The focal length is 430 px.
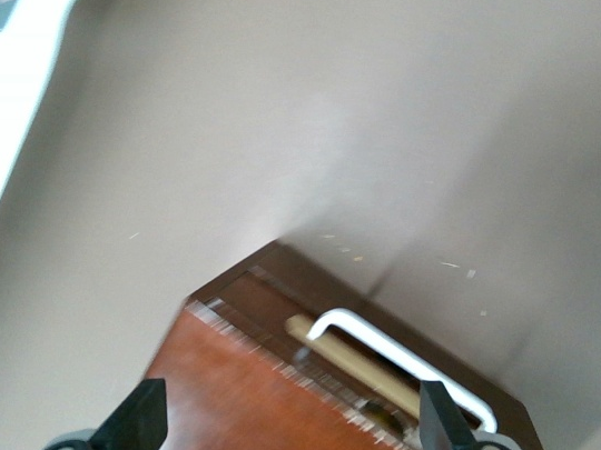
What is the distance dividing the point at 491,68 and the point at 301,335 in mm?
322

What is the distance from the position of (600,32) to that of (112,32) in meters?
0.53

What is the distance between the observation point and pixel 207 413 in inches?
12.85

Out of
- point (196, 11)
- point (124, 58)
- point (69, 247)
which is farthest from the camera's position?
point (69, 247)

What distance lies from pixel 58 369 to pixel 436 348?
53.0 centimetres

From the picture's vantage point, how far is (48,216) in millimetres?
591

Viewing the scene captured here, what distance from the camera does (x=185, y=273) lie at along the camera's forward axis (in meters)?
0.55

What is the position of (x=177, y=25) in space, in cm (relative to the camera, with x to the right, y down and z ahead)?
(-14.0, -23.0, 50.0)

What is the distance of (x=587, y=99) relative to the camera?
40.6 centimetres

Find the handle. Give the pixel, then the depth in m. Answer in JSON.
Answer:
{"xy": [396, 357], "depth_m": 0.335}

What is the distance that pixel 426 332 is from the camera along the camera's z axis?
48.7cm

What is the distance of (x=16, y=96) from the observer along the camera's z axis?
558 mm

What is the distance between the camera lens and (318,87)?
471 millimetres

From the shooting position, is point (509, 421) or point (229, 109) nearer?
point (509, 421)

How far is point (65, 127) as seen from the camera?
1.842 feet

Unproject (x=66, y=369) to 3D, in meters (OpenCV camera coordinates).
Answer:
(-0.335, 0.208, 0.629)

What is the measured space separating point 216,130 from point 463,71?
279 mm

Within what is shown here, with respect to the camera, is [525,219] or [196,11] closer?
[525,219]
